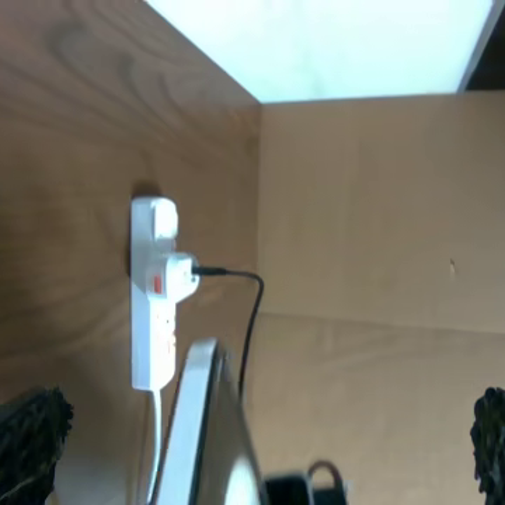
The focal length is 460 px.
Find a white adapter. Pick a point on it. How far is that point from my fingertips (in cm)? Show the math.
Where the fingertips would meet: at (268, 414), depth ~ 9.5 cm
White adapter: at (164, 281), depth ~ 45.4 cm
Forward = object depth - fingertip depth = 45.4 - 9.5 = 35.9 cm
Right of the fingertips ~ -10.6 cm
Down from the fingertips ~ -0.6 cm
Distance = sqrt(forward**2 + right**2 + down**2) = sqrt(35.9**2 + (-10.6)**2 + (-0.6)**2) = 37.4 cm
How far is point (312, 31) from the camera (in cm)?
55.7
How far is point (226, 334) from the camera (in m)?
0.748
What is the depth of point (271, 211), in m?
0.885
